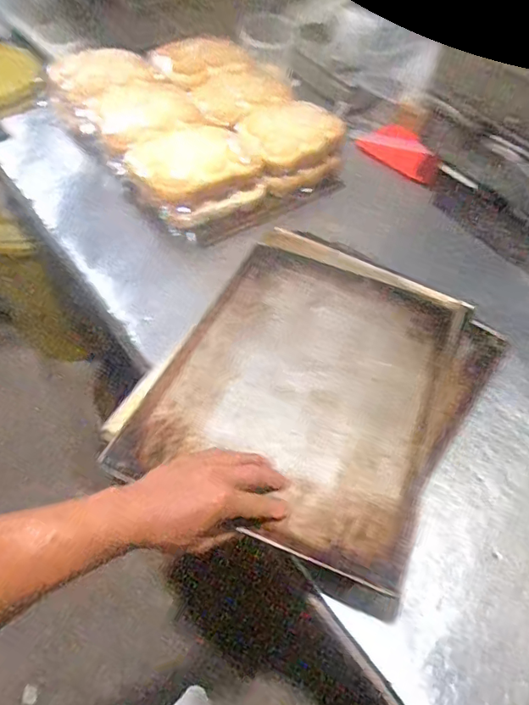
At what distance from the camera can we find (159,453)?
1.800 feet

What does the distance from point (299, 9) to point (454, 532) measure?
1.075 m

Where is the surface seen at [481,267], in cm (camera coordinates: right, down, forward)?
(38.7, -15.2, 89.6)

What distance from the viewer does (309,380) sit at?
2.090ft

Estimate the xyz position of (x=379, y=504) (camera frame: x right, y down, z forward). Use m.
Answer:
(0.122, 0.162, 0.534)

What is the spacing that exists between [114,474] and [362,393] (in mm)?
306

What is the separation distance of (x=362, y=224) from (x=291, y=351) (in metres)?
0.414

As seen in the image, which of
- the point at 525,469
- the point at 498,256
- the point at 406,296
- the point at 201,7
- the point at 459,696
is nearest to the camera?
the point at 459,696

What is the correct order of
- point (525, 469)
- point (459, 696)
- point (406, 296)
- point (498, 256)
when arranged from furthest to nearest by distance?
1. point (498, 256)
2. point (406, 296)
3. point (525, 469)
4. point (459, 696)

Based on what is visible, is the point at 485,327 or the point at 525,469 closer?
the point at 525,469

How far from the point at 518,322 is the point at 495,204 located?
0.206 metres

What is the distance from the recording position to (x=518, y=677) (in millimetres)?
506

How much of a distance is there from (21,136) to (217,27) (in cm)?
45.5

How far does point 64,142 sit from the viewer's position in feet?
3.070

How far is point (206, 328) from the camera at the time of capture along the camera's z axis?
67.9cm

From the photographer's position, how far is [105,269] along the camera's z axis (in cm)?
79.2

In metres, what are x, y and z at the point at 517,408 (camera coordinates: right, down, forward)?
(0.352, 0.078, 0.698)

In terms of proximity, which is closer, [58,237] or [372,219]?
[58,237]

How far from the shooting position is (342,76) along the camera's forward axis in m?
1.039

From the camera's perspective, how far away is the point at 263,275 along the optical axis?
75.2cm

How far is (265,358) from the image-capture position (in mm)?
650

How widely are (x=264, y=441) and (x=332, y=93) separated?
82.8 centimetres

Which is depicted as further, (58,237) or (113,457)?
(58,237)
